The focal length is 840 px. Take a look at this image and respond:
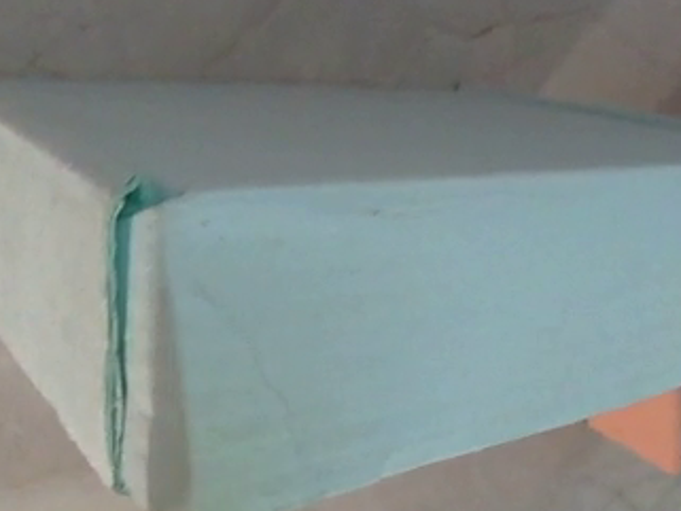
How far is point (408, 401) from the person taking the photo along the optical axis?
0.381 ft

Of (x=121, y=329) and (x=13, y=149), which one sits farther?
(x=13, y=149)

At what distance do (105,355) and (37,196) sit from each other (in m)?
0.03

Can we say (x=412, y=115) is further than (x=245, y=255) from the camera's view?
Yes

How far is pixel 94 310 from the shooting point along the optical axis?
100 millimetres

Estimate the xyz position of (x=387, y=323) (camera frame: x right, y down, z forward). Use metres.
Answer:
(0.006, 0.009, 0.111)

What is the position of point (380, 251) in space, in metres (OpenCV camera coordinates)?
(0.005, -0.001, 0.109)

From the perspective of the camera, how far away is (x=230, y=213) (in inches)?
3.70

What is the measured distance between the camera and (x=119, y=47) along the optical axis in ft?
0.62

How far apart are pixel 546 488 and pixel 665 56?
17.8 cm

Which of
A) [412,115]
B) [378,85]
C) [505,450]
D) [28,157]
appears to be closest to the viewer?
[28,157]

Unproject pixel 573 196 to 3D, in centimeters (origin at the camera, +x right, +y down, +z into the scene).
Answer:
(3.5, -0.9, 13.0)

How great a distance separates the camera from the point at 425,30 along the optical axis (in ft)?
0.79

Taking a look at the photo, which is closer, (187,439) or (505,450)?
(187,439)

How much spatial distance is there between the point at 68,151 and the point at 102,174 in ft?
0.05

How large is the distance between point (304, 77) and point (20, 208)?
4.48 inches

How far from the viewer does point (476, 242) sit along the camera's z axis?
119mm

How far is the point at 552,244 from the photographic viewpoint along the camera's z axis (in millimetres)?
130

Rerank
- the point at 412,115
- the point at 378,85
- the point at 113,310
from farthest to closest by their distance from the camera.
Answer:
the point at 378,85 > the point at 412,115 > the point at 113,310

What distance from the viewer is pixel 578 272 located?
0.443 ft

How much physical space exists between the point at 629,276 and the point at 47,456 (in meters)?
0.15

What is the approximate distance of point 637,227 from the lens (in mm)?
143

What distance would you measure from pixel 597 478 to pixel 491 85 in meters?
0.20
